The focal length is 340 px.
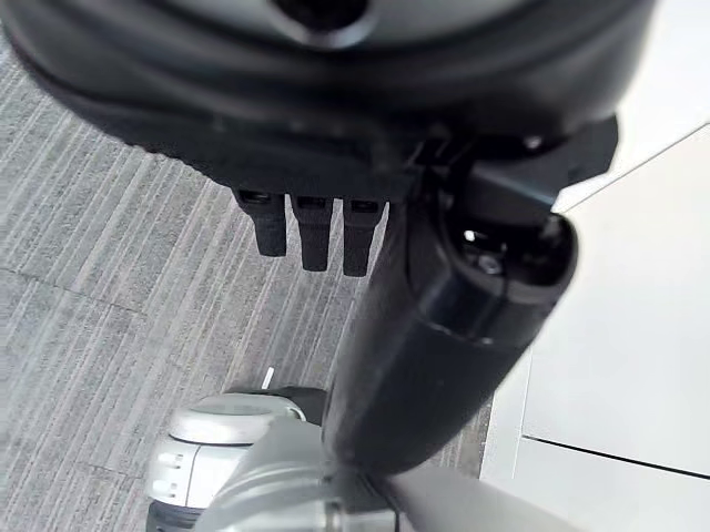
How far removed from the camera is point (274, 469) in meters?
0.12

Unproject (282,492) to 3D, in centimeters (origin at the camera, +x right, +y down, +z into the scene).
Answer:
(-2.6, 6.3, 10.0)

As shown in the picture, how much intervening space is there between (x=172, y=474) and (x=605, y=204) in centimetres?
66.9

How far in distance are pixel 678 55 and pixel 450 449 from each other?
0.66 meters

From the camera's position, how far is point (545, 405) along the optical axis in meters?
0.55

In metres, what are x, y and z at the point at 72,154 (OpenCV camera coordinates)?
(-0.545, -0.229, 0.618)

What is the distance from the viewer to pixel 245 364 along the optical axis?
59.4cm

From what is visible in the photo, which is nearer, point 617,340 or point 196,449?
point 196,449

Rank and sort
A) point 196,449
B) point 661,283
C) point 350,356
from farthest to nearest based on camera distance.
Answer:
point 661,283 > point 196,449 > point 350,356

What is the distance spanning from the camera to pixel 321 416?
0.58 meters

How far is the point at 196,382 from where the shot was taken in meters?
0.57

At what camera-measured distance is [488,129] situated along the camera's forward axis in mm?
52

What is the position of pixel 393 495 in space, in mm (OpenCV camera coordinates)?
(7, 61, 95)

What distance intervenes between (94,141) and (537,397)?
925mm

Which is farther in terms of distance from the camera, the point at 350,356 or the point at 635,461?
the point at 635,461

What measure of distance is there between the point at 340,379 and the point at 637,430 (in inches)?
18.09

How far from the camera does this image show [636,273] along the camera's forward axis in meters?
0.45

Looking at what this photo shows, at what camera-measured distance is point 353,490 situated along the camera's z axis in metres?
0.10

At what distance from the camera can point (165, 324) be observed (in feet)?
1.92

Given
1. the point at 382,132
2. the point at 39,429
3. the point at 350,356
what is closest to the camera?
the point at 382,132

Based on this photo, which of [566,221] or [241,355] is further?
[241,355]

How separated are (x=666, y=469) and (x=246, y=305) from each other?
614 mm

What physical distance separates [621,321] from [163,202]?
0.77 metres
